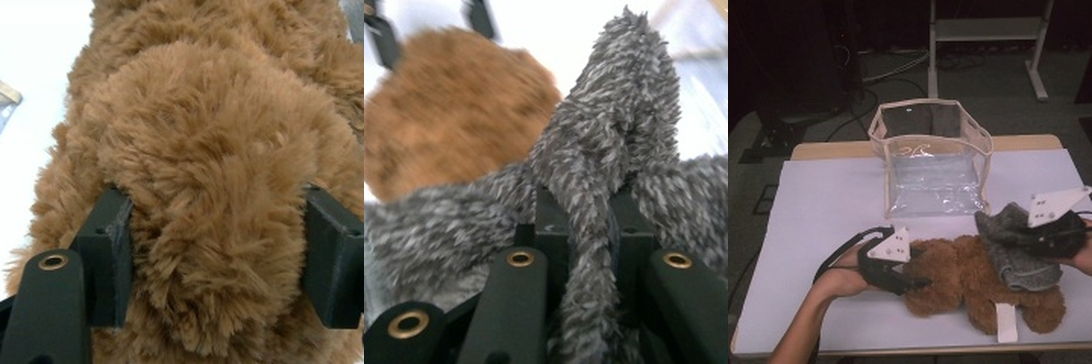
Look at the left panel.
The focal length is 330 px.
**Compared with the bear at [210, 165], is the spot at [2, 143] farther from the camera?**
Yes

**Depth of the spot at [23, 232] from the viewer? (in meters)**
0.214 m

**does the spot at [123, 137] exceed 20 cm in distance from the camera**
No

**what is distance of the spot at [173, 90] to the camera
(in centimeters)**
9.6 cm

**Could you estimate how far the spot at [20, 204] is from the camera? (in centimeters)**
22.7 cm

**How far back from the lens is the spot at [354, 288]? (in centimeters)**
7.1 cm

